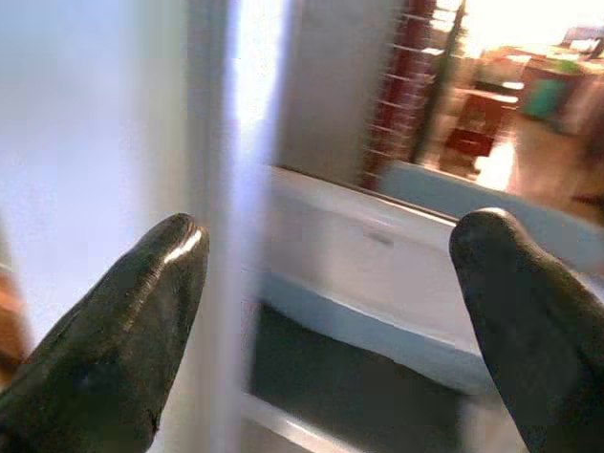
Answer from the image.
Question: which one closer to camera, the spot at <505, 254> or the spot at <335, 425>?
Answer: spot at <505, 254>

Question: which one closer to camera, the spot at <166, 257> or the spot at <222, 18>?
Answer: spot at <166, 257>

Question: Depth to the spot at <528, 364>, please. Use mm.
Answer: 72

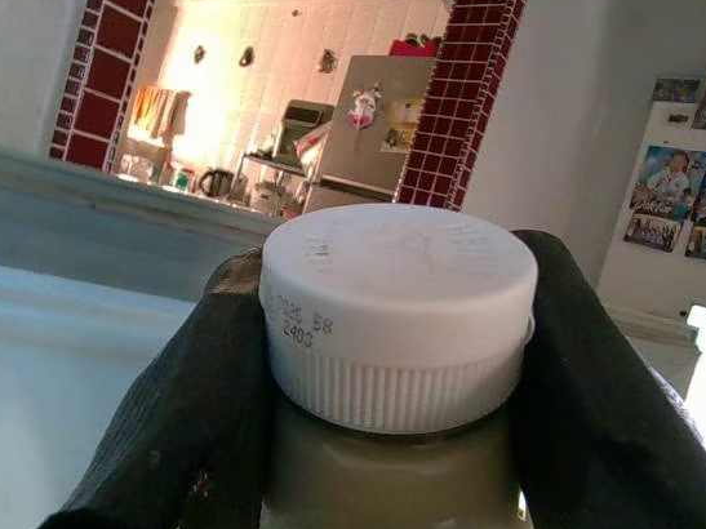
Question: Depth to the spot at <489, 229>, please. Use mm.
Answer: 80

